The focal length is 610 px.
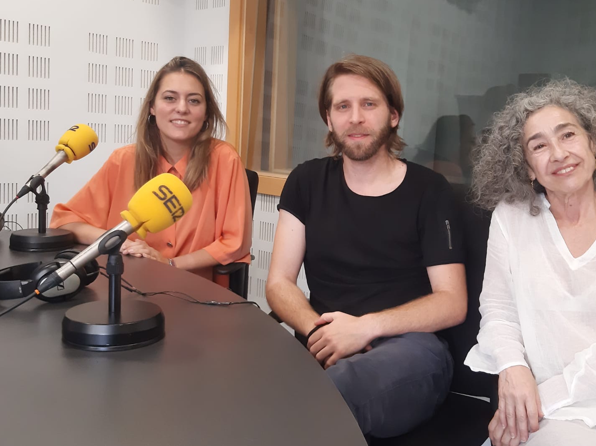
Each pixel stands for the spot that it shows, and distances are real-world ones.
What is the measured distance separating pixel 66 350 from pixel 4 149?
237cm

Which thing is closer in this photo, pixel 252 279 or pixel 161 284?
pixel 161 284

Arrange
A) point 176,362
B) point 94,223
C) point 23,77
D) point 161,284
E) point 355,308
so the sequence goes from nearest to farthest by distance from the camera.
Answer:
point 176,362
point 161,284
point 355,308
point 94,223
point 23,77

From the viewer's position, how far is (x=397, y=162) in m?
1.97

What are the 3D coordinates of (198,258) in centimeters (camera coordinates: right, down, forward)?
(-34, 12, 210)

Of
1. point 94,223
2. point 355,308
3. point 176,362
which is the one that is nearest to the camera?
point 176,362

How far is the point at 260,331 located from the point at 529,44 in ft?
6.47

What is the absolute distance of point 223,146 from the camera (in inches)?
91.8

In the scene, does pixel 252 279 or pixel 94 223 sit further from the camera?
pixel 252 279

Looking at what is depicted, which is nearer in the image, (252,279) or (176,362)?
(176,362)

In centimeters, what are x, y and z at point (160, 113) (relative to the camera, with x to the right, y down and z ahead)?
(-51, -41, 227)

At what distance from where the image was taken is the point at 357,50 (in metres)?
3.09

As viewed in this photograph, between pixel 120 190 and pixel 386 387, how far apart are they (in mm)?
1315

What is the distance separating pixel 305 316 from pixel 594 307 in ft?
2.59

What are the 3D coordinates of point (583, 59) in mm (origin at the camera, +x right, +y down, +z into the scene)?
(1129, -648, 2342)

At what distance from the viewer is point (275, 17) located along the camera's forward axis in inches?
136

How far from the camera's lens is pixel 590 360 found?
136 centimetres

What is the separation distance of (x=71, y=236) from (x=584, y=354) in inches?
56.5

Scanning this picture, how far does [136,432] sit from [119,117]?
2936mm

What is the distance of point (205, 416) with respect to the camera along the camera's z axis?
0.75m

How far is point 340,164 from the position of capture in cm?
202

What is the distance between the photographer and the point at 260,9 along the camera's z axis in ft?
11.3

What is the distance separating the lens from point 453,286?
5.62ft
